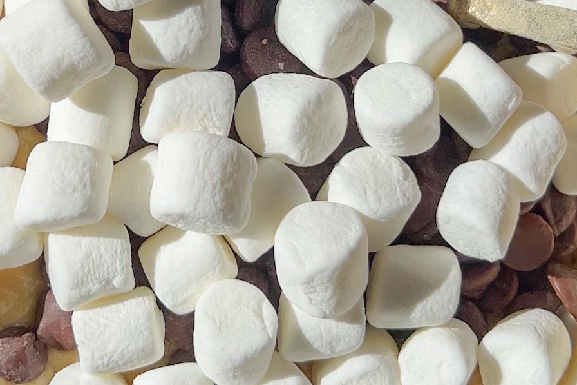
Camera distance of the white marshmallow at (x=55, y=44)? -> 6.7 inches
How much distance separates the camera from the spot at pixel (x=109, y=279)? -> 6.9 inches
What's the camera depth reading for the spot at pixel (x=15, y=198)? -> 7.0 inches
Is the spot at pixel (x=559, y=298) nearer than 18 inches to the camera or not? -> yes
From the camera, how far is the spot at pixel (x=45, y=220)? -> 6.8 inches
